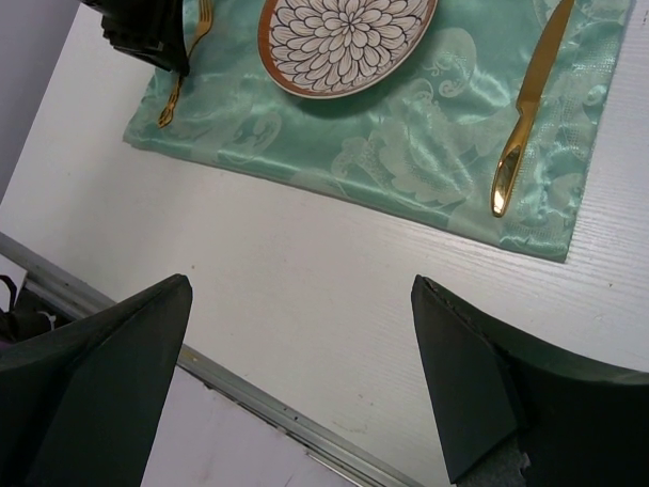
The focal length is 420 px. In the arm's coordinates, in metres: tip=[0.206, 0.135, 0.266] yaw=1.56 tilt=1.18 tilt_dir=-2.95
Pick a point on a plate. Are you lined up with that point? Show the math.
Plate: pixel (335, 32)
Where the gripper would land if lowered straight down: (435, 319)
Gap right in the picture ~ -0.085 m
Gap up in the picture ~ 0.316 m
Picture right, in the arm's axes = (cos(yaw), sin(yaw)) = (cos(1.56), sin(1.56)) = (0.011, 1.000)
Picture up, in the arm's axes = (-sin(yaw), cos(yaw)) = (-1.000, 0.011)
Move = gap right * picture right + gap up * picture up = -0.085 * (0.011, 1.000) + 0.316 * (-1.000, 0.011) = (-0.317, -0.082) m
New position = tip + move = (0.206, 0.135) + (-0.317, -0.082) = (-0.111, 0.053) m
Length of the move = sqrt((-0.317)**2 + (-0.082)**2) = 0.327 m
Lined up (within 0.02 m)? 0.327 >= 0.02, so no
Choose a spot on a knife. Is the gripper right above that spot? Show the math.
Knife: pixel (542, 62)
Where the gripper would land if lowered straight down: (435, 319)
Gap right in the picture ~ 0.111 m
Gap up in the picture ~ 0.221 m
Picture right, in the arm's axes = (cos(yaw), sin(yaw)) = (cos(1.56), sin(1.56)) = (0.011, 1.000)
Picture up, in the arm's axes = (-sin(yaw), cos(yaw)) = (-1.000, 0.011)
Move = gap right * picture right + gap up * picture up = 0.111 * (0.011, 1.000) + 0.221 * (-1.000, 0.011) = (-0.220, 0.113) m
New position = tip + move = (0.206, 0.135) + (-0.220, 0.113) = (-0.014, 0.248) m
Length of the move = sqrt((-0.220)**2 + 0.113**2) = 0.247 m
Lined up (within 0.02 m)? 0.247 >= 0.02, so no
